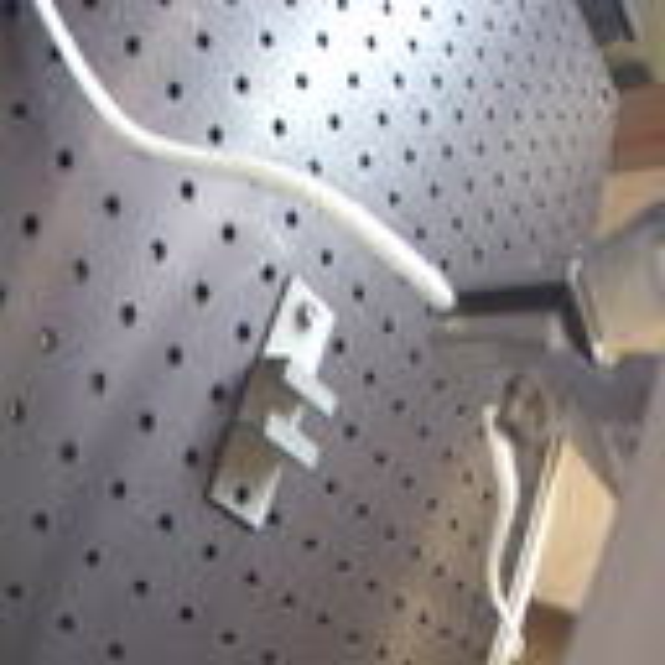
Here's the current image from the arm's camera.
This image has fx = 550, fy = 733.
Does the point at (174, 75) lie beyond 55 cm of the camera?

no

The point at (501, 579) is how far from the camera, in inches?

14.9 in

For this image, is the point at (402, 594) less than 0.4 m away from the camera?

yes

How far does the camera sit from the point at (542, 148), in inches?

16.1 in

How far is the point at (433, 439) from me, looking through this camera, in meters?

0.329 m

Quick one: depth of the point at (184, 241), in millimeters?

232 mm

